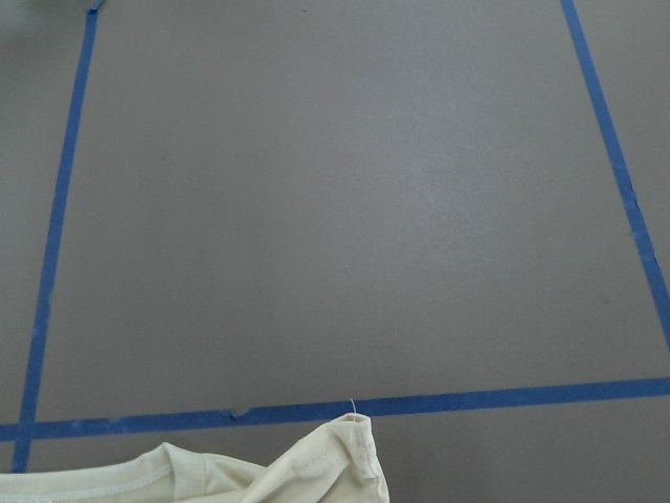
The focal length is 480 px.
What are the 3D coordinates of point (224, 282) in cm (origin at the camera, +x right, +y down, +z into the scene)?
(-7.4, 2.2, 32.1)

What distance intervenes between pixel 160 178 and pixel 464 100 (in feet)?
0.77

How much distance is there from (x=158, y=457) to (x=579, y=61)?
15.87 inches

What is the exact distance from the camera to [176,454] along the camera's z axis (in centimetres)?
27.5

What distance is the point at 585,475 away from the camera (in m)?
0.27

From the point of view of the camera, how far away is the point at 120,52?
0.40m

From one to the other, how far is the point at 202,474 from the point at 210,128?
0.24 m

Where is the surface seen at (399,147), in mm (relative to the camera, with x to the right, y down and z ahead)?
(46, -75, 353)

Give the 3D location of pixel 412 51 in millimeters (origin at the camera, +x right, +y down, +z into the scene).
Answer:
(61, -158, 385)

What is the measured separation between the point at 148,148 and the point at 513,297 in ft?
0.92

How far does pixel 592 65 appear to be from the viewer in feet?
1.21

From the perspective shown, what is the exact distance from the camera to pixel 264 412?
288mm

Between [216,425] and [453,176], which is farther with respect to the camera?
[453,176]

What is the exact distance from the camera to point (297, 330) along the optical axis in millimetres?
305

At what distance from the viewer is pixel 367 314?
1.007 ft

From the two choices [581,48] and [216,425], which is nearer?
[216,425]

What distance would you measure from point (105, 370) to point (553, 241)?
0.30m

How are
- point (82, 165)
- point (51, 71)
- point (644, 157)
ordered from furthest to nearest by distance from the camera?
1. point (51, 71)
2. point (82, 165)
3. point (644, 157)

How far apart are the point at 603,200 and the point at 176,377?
302 mm

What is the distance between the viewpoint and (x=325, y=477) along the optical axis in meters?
0.27

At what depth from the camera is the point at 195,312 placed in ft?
1.03

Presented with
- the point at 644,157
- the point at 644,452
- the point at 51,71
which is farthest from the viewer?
the point at 51,71
